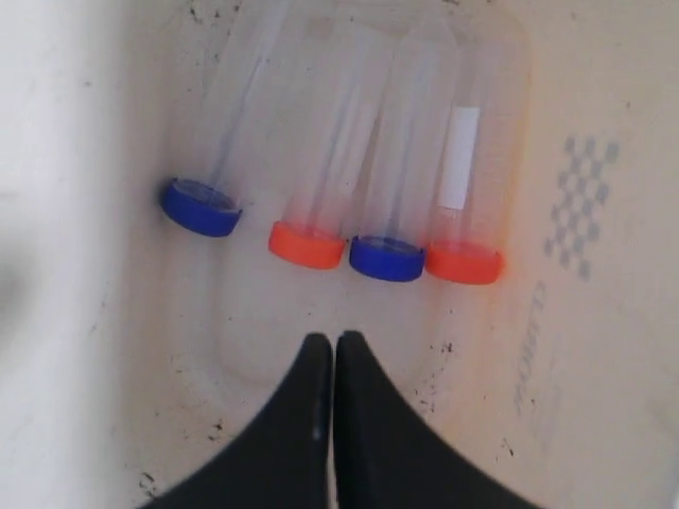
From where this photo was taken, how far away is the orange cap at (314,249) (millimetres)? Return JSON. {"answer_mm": 227}
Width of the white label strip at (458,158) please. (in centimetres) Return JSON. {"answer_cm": 1.3}
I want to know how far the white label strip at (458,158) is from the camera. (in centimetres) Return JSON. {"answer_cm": 24.5}
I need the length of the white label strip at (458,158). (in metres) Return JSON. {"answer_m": 0.047}
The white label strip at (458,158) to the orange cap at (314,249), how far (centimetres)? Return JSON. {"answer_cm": 8.1}
